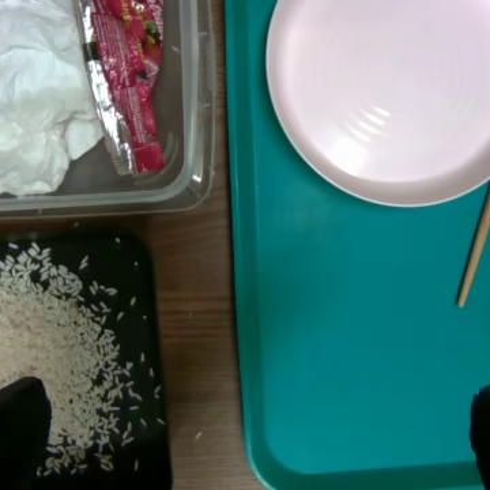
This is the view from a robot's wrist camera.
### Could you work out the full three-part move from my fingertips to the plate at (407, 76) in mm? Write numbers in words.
Right: ninety-nine millimetres, then up: forty-four millimetres, then forward: two hundred fifty-one millimetres

